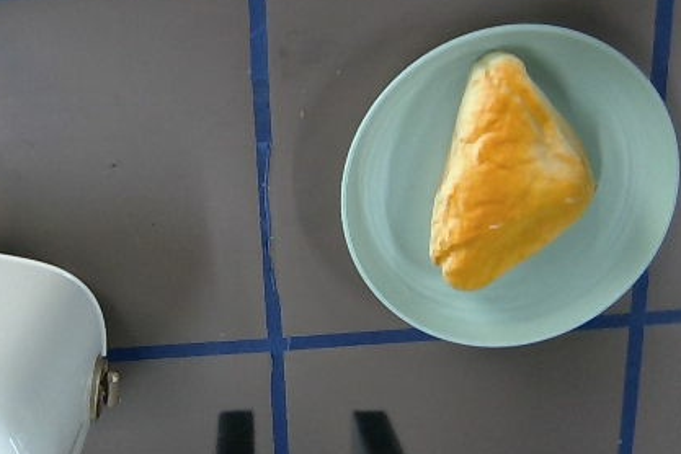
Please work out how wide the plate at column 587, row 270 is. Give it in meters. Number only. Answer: 0.198
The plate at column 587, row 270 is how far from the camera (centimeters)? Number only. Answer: 47.5
